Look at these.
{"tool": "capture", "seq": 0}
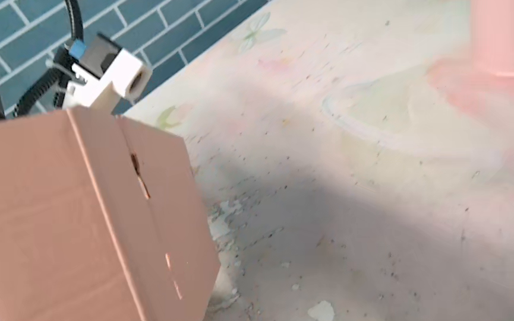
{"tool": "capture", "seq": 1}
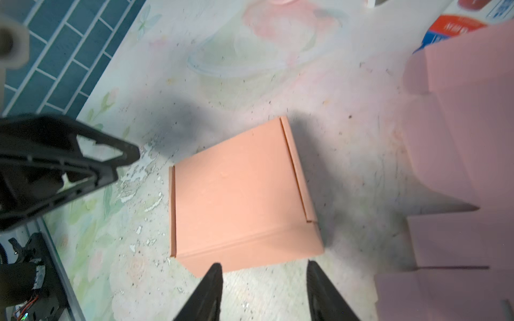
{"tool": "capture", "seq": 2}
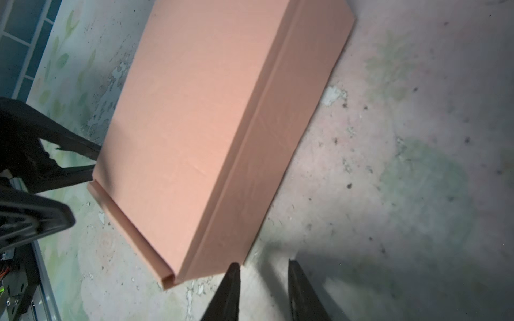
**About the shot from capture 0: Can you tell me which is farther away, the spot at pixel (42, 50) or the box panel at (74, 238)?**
the spot at pixel (42, 50)

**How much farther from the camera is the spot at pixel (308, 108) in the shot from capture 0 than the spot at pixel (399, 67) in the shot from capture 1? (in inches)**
12.2 inches

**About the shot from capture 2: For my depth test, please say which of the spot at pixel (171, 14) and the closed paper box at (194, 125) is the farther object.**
the spot at pixel (171, 14)

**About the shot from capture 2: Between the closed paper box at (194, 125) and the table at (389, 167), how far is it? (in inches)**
roughly 3.7 inches

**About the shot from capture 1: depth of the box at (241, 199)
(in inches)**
roughly 6.9 inches

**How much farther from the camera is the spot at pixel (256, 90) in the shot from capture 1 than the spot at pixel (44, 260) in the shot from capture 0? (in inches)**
5.5 inches

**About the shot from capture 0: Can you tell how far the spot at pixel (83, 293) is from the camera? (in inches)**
roughly 4.9 inches

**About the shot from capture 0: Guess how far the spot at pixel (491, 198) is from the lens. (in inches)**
roughly 13.3 inches

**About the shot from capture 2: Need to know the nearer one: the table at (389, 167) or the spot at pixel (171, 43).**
the table at (389, 167)

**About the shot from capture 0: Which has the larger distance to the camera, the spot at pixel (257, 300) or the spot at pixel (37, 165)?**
the spot at pixel (257, 300)

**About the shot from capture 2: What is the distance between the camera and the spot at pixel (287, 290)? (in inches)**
roughly 3.9 inches

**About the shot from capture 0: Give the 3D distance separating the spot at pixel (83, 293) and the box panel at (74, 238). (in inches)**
roughly 0.6 inches

